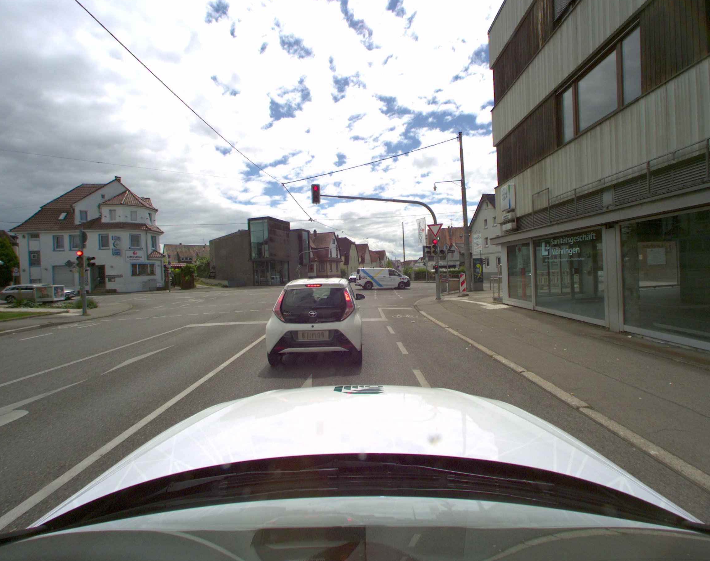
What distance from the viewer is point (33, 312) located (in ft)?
47.9

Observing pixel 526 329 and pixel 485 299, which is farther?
pixel 485 299

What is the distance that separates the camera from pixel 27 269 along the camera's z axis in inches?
1323

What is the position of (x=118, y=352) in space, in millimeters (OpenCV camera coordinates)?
(-5116, 1544, 6540)

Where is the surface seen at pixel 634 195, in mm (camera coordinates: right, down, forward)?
(5416, -1640, 5781)

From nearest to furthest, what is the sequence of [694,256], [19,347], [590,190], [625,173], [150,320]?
1. [625,173]
2. [590,190]
3. [19,347]
4. [694,256]
5. [150,320]

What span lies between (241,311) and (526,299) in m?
11.4

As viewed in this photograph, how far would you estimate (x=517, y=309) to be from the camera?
33.3ft

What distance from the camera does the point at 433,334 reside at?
748 centimetres

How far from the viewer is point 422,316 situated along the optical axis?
10613 mm

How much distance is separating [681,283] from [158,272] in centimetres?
4408

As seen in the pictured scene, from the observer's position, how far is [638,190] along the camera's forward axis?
5.74 meters

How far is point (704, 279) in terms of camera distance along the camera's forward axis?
872cm

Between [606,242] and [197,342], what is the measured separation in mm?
9613

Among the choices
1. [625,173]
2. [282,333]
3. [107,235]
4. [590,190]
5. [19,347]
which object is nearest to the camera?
[282,333]

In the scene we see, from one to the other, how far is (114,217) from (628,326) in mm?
45165

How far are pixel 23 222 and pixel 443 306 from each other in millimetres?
46778

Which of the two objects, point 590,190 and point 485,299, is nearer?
point 590,190

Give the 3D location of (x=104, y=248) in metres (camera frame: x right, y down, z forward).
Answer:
(-28.89, -3.68, 34.45)

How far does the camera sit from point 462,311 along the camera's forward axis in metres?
10.7

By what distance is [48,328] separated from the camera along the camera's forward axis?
11.2 m

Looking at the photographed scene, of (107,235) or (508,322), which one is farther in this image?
(107,235)

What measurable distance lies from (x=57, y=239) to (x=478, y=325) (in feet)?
151
